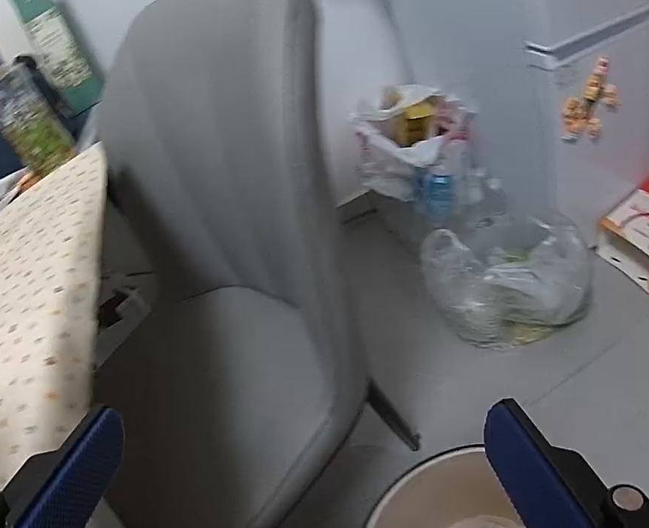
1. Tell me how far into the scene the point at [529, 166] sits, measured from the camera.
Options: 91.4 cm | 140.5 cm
91.4 cm
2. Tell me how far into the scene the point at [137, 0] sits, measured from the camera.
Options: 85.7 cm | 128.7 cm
85.7 cm
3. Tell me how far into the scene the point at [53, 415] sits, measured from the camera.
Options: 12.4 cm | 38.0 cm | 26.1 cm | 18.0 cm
26.1 cm
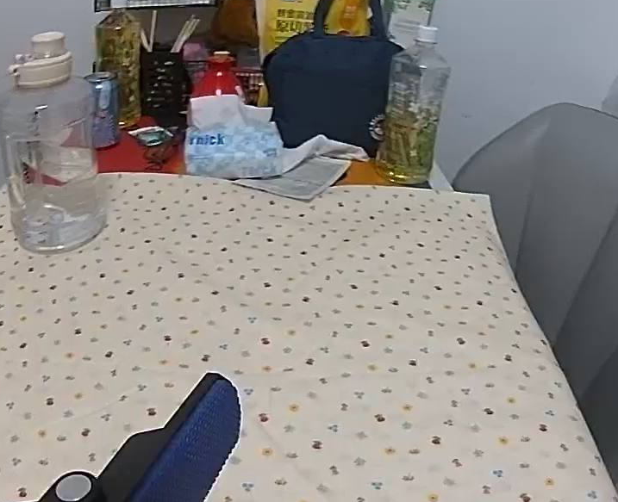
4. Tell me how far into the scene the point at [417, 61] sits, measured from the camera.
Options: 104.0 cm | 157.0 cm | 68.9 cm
68.9 cm
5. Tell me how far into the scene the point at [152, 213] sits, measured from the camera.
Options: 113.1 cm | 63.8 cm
63.8 cm
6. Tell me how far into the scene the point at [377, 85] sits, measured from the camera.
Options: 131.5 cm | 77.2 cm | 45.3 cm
77.2 cm
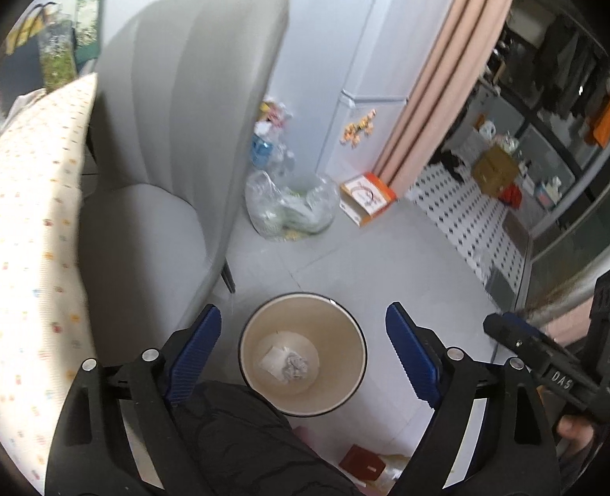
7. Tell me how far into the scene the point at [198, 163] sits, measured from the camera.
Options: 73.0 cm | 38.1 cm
38.1 cm
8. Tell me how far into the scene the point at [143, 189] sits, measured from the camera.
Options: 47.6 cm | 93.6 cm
47.6 cm
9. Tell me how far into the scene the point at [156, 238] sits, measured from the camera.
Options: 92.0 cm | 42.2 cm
42.2 cm
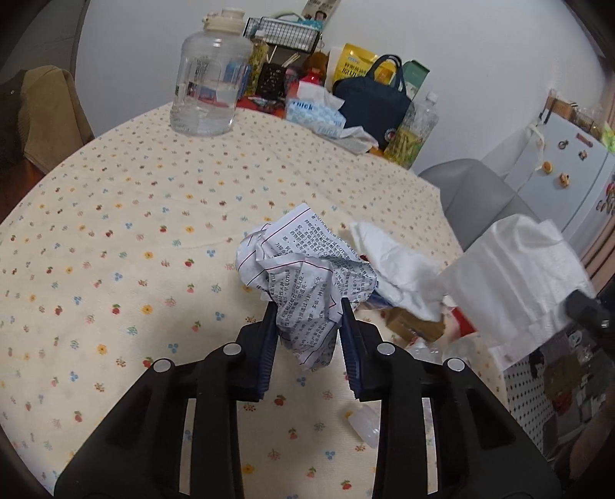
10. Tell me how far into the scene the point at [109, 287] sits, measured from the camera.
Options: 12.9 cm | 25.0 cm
12.9 cm
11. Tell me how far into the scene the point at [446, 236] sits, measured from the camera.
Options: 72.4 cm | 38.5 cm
38.5 cm
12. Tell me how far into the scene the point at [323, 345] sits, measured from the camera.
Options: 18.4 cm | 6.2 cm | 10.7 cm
10.7 cm
